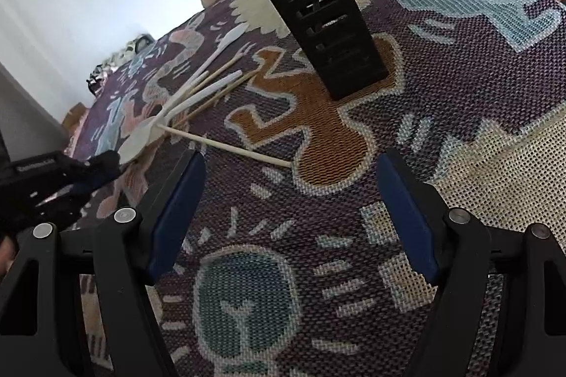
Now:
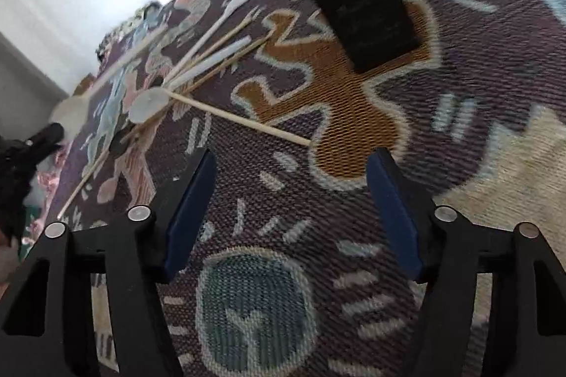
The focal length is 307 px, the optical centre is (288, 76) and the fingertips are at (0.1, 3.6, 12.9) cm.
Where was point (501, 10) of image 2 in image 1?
[459, 41]
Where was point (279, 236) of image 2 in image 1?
[267, 234]
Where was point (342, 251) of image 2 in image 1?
[320, 244]
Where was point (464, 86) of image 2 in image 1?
[423, 107]
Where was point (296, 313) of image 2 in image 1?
[283, 299]
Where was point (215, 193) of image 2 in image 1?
[211, 203]
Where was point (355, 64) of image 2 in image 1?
[331, 93]
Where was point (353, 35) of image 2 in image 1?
[329, 69]
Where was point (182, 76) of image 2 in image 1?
[179, 105]
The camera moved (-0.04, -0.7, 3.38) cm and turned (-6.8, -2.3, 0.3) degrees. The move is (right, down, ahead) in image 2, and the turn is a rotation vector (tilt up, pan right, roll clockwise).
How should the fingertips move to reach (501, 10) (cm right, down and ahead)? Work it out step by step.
In image 1: (459, 41)
Lens distortion: too large to triangulate
Depth ~ 15.3 cm
Right of the camera ~ 13.2 cm
Down from the camera ~ -4.1 cm
From the fingertips = (right, down, depth) - fingertips = (13.2, -4.1, 15.3) - (0.1, 3.6, 12.9) = (13.1, -7.7, 2.4) cm
If I closed now, would that point be between the fingertips? no
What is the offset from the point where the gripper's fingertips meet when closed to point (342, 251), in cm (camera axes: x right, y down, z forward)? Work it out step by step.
In image 1: (320, 244)
Lens distortion: large, but it mostly cancels out here
With the camera's turn undone = (320, 244) rotated by (6.8, 2.3, -0.3) degrees = (331, 200)
Parallax in y = 200 - 251 = -51 px
Pixels from centre = 200 - 76 = 124 px
Depth = (focal length * move down - pixels from centre * move ahead) / parallax = (307 * (-0.7) - 124 * 3.38) / (-51) = (-214.9 - 419.12) / (-51) = -634.02 / (-51) = 12.4 cm
Right of the camera ~ 2.5 cm
Down from the camera ~ 8.1 cm
From the fingertips = (right, down, depth) - fingertips = (2.5, 8.1, 12.4) - (0.1, 3.6, 12.9) = (2.4, 4.5, -0.5) cm
If I closed now, would that point be between the fingertips? no
